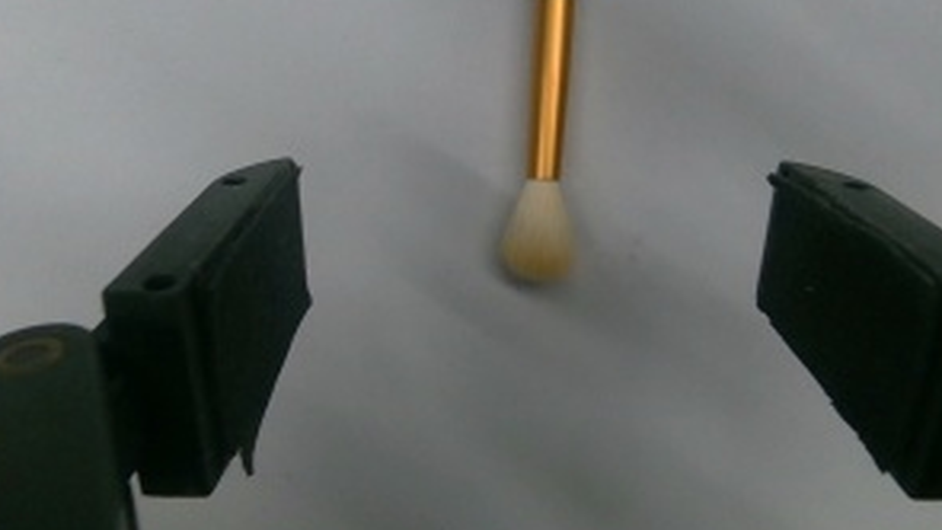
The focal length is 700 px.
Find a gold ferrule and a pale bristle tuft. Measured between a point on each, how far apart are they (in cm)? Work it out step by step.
Gold ferrule: at (550, 52), depth ≈ 12.7 cm
Pale bristle tuft: at (538, 241), depth ≈ 12.8 cm
Offset in the image plane ≈ 3.5 cm
Depth offset = 12.8 − 12.7 = 0.1 cm
Distance = √(offset in the image plane² + depth offset²) = √(3.5² + 0.1²) = 3.5 cm
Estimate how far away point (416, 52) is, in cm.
13.3
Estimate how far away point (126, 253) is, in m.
0.132
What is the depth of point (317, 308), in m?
0.135
